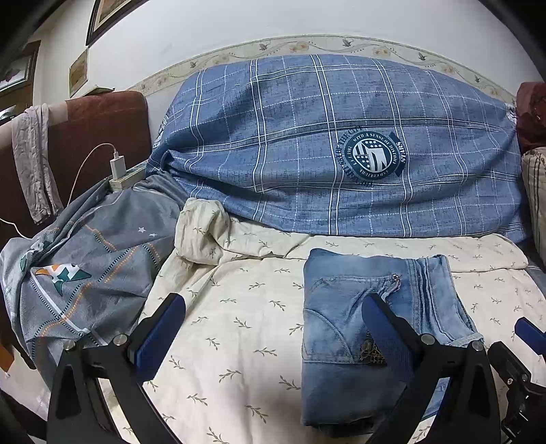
the spot at pixel (369, 85) depth estimate ... 0.353 m
lens-to-spot at pixel (236, 221) distance ... 0.457 m
farther item, the spot at pixel (364, 116) vs the spot at pixel (176, 355) ... the spot at pixel (364, 116)
